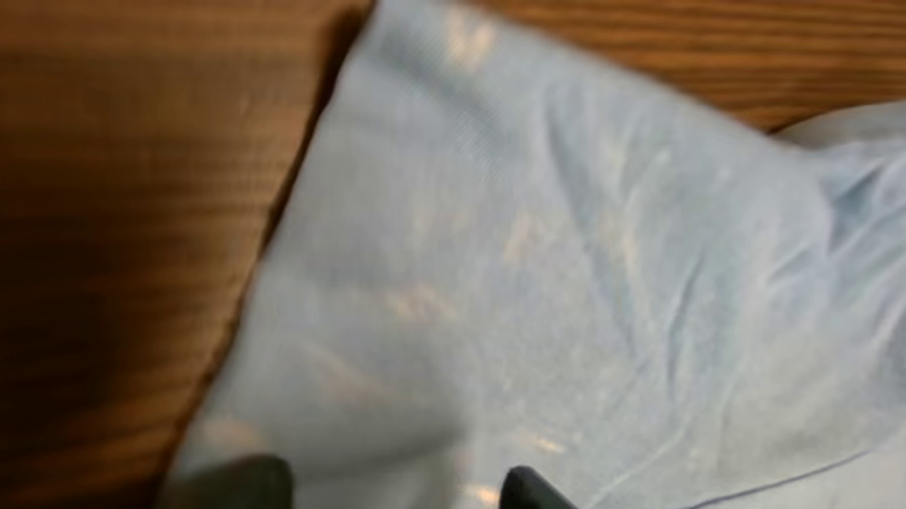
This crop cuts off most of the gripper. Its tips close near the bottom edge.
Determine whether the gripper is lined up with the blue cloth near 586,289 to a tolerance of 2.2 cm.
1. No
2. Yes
1.

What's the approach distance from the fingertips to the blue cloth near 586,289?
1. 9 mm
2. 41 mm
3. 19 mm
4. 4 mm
2.

